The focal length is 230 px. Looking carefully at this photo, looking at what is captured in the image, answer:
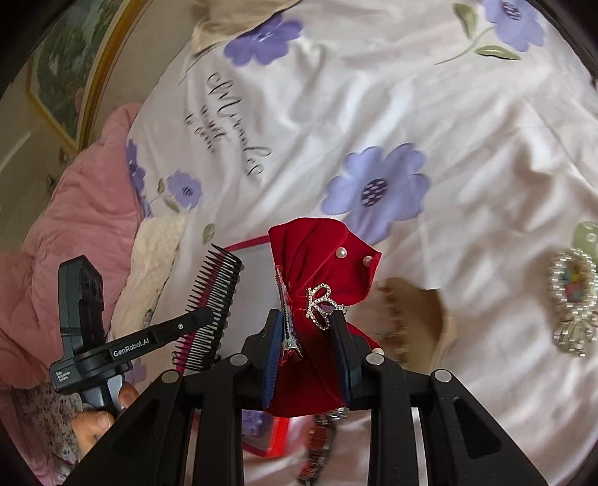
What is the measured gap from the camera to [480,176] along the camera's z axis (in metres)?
0.19

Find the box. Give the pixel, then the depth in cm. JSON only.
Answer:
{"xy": [250, 249], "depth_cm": 39.0}

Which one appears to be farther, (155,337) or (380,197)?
(380,197)

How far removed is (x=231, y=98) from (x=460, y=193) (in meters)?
0.43

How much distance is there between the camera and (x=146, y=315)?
19.66 inches

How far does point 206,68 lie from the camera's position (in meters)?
0.32

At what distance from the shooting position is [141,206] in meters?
0.69

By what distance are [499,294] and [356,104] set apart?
1.141 ft

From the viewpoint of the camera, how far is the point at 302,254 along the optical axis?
14.7 cm

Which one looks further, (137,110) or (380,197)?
(137,110)

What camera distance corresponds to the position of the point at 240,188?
18.94 inches

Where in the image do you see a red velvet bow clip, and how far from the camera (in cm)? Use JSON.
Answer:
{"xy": [318, 265], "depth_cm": 14.1}

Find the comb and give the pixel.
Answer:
[213, 307]

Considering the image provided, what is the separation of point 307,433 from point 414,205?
0.28 m

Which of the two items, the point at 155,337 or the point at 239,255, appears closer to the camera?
the point at 155,337

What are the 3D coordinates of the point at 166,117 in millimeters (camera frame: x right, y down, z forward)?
(-345, -352, 428)

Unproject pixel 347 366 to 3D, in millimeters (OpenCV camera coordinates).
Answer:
(16, 39, 74)

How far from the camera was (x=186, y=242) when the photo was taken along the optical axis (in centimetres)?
58.1

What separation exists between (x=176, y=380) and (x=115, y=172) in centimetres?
84.3

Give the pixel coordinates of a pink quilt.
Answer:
(75, 209)

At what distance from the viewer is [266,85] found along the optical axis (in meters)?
0.34
